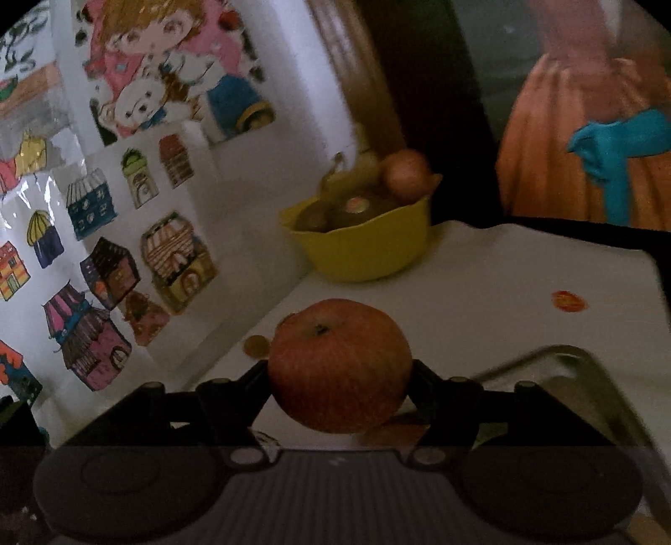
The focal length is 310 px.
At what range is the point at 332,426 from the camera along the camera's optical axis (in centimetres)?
11.0

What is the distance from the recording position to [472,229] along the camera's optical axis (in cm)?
42.7

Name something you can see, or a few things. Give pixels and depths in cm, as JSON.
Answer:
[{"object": "yellow bowl", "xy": [365, 247], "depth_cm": 34.1}, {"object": "sticker-covered wall", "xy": [125, 234], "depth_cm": 27.0}, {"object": "red apple", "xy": [339, 364], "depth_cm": 10.6}, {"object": "small sticker", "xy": [568, 301], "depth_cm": 25.5}]

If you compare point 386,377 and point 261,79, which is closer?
point 386,377

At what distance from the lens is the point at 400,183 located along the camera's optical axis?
32.8 cm

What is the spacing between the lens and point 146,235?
0.951 feet

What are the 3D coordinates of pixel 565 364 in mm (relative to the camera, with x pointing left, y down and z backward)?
(-178, 58, -191)

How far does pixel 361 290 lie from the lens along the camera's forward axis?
396mm

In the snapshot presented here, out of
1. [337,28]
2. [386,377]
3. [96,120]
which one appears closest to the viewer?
[386,377]

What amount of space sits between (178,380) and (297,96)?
0.456m

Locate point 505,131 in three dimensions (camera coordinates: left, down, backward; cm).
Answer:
(-32.7, -31.3, -48.7)

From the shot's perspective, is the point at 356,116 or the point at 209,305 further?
the point at 356,116

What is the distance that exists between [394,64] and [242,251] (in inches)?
14.88

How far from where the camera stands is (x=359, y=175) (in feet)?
1.098

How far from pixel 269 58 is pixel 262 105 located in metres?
0.092

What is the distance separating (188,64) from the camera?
0.283m

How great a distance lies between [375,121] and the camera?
0.415 m

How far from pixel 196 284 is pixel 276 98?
0.985 ft
